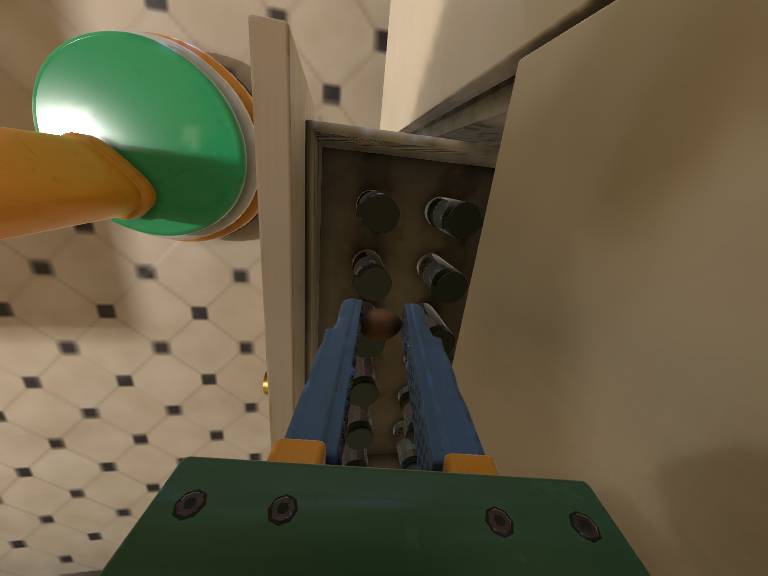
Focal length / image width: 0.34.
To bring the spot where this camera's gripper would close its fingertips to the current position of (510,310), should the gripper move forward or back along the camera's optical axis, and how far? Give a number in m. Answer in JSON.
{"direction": "back", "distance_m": 0.024}

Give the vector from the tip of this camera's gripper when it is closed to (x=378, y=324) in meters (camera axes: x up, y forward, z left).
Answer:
(-0.004, -0.015, 0.002)

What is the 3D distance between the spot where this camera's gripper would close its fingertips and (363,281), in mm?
163

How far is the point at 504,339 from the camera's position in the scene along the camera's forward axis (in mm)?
148

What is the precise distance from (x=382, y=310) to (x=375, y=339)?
16mm

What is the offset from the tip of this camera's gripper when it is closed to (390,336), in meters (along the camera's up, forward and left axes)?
(-0.011, -0.008, -0.005)

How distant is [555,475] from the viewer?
0.367 feet

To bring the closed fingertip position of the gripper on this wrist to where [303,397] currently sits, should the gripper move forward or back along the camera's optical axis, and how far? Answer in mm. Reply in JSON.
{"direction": "back", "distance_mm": 81}

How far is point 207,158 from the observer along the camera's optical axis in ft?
1.871

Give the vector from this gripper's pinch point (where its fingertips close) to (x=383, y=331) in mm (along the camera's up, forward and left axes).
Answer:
(-8, -13, -1)

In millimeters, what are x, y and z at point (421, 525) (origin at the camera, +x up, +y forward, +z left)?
(-39, 48, -6)

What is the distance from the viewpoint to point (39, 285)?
788 millimetres

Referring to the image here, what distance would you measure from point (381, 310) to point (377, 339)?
0.016m

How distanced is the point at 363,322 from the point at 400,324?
0.021m

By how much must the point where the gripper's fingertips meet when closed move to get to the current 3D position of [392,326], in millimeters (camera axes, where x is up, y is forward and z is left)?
(-5, -12, -6)

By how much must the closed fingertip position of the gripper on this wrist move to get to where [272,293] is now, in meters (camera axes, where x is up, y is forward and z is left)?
(0.012, 0.009, 0.067)

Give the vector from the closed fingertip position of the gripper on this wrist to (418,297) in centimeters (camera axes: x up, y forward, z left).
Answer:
(0.1, 28.0, -5.5)

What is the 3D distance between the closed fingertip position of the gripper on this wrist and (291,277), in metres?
0.060

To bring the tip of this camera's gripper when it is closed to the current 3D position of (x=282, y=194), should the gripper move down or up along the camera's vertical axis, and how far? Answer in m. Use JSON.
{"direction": "up", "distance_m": 0.066}

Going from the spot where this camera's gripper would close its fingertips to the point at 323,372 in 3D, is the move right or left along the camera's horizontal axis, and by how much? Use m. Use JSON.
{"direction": "left", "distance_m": 0.020}
